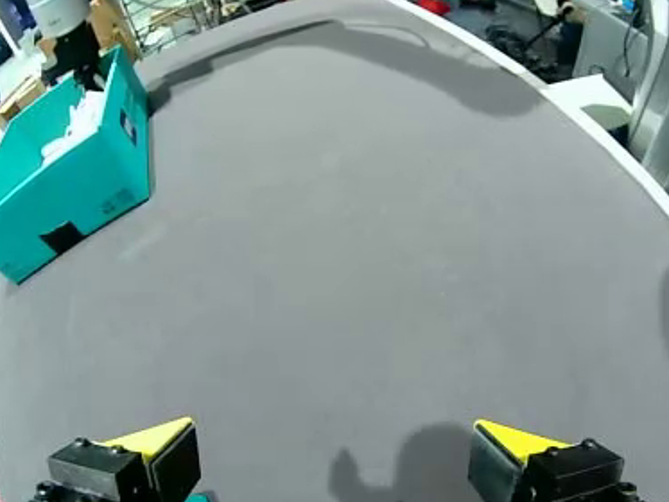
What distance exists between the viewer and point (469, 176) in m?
0.423

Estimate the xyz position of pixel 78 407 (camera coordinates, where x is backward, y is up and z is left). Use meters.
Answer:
(-0.341, -0.173, 0.303)

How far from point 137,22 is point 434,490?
435.9cm

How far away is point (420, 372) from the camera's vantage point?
0.311 meters

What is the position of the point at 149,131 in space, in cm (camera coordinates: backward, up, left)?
(-60.9, 22.3, 33.4)

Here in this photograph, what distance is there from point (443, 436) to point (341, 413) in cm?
8.9

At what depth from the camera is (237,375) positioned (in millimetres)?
337

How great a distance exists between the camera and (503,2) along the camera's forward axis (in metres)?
2.454

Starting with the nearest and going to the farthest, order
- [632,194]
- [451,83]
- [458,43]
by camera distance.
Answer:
[632,194] → [451,83] → [458,43]

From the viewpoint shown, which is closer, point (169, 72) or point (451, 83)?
point (451, 83)

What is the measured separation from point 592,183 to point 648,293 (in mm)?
157

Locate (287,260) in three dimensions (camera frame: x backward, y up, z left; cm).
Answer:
(-39.9, -1.0, 4.9)

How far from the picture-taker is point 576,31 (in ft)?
5.338

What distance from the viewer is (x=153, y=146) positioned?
579 mm

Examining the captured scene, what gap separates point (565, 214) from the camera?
374 millimetres

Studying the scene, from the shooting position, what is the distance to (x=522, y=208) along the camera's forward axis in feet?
1.271

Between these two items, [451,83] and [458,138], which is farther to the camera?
[451,83]

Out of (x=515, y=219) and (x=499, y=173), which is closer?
(x=515, y=219)

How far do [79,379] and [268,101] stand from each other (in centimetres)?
48.9

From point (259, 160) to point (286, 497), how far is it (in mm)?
405

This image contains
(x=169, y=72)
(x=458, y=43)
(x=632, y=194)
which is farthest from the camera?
(x=169, y=72)

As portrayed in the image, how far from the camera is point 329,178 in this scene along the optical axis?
0.456 m

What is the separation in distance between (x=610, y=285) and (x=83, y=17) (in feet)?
2.798
